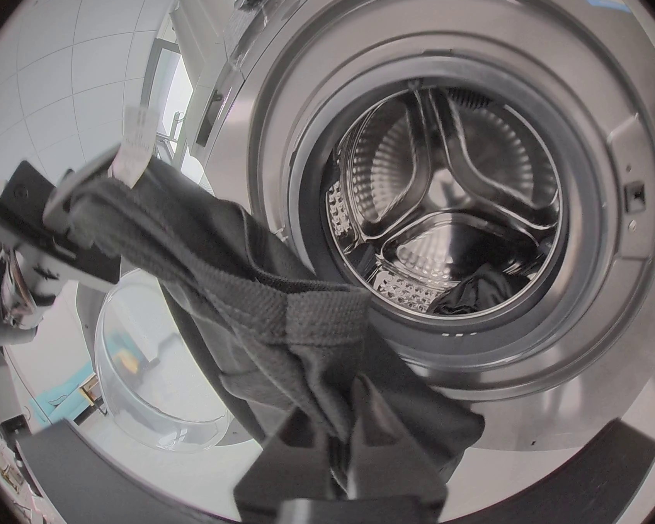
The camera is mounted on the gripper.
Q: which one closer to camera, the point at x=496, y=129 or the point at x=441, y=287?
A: the point at x=496, y=129
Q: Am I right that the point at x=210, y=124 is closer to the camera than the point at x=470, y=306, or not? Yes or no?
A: Yes.
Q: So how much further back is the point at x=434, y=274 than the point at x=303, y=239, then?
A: Looks like 23.0 cm.
